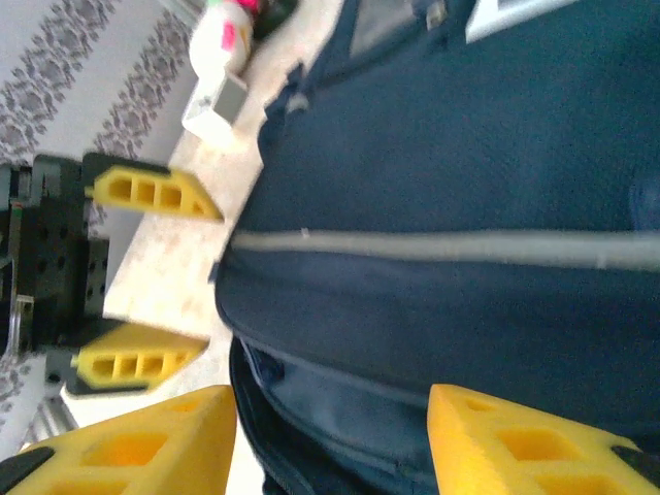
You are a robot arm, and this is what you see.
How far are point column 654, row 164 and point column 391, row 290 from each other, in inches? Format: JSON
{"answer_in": 3.6}
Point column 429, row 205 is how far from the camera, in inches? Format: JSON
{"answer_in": 6.3}
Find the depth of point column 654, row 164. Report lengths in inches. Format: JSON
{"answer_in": 4.6}
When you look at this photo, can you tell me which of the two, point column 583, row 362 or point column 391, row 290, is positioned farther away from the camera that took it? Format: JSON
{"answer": "point column 391, row 290"}
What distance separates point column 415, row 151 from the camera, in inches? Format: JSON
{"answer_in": 6.9}
